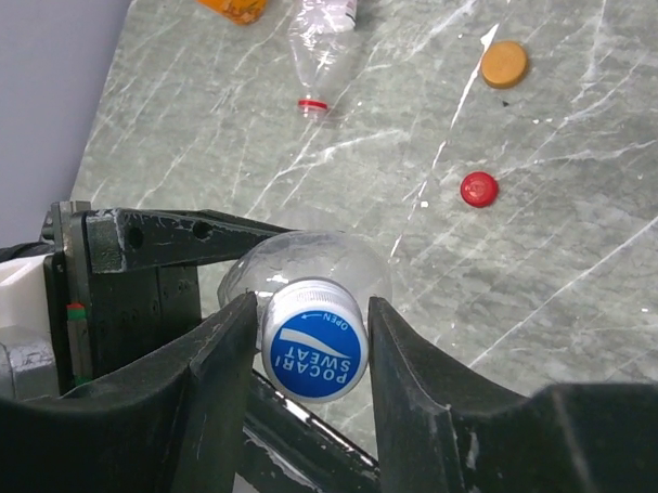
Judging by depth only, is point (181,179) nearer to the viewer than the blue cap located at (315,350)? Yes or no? No.
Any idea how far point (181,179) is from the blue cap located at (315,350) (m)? 0.529 metres or so.
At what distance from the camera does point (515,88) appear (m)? Close to 0.420 metres.
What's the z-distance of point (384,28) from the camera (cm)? That's 47.8 centimetres.
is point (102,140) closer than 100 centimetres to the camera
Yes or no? Yes.
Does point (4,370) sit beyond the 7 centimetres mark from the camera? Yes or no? Yes.
